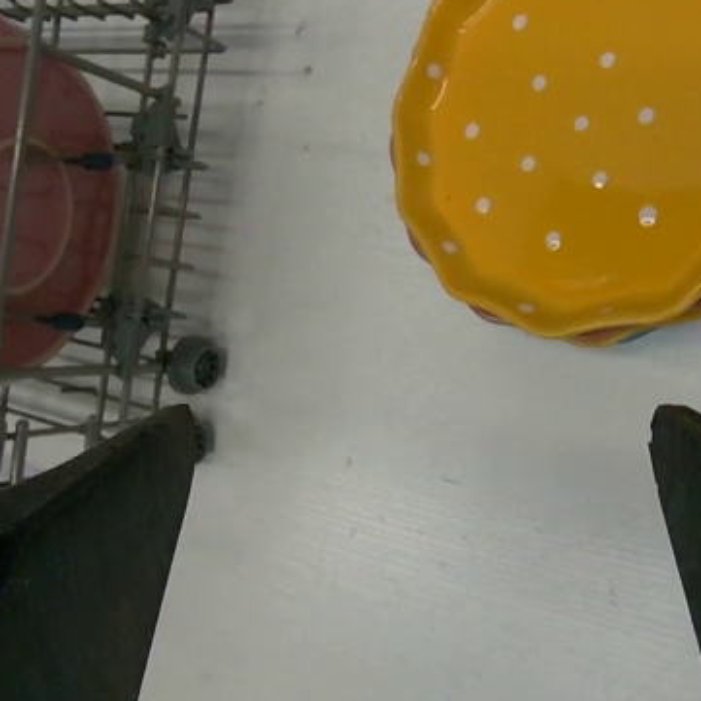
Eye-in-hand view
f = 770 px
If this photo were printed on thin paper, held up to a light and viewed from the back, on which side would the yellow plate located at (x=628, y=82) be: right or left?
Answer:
left
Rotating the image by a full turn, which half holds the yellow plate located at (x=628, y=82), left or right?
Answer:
right
